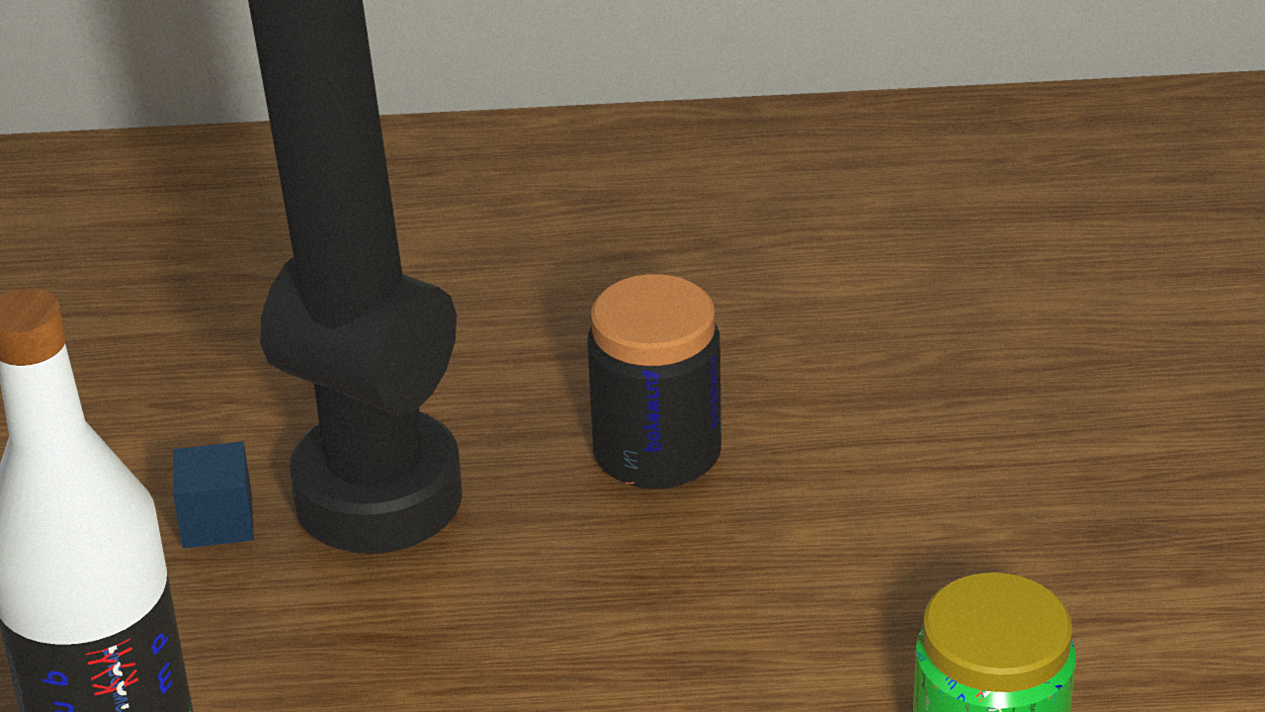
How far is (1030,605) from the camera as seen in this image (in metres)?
1.221

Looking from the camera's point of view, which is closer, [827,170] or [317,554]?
[317,554]

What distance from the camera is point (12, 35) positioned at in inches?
67.01

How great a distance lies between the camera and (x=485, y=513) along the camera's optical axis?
1.432m

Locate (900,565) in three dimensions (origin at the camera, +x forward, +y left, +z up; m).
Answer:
(1.390, -0.140, -0.109)

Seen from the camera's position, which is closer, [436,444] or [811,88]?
[436,444]

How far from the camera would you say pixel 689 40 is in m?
1.727

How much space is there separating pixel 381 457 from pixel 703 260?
30.2 cm

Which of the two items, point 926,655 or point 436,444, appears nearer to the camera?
point 926,655

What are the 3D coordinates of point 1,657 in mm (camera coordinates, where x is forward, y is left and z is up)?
(1356, 322, -153)

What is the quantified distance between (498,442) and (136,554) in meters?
0.370

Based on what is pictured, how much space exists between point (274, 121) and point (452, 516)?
26.2 centimetres

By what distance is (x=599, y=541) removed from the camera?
1.412 metres

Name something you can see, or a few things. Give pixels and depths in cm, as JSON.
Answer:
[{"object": "cube", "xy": [212, 494], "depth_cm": 139.8}]

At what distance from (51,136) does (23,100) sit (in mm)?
30

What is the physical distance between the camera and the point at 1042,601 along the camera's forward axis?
1.223 meters

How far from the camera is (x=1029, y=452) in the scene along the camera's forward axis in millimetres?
1459

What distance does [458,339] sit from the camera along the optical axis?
61.24 inches
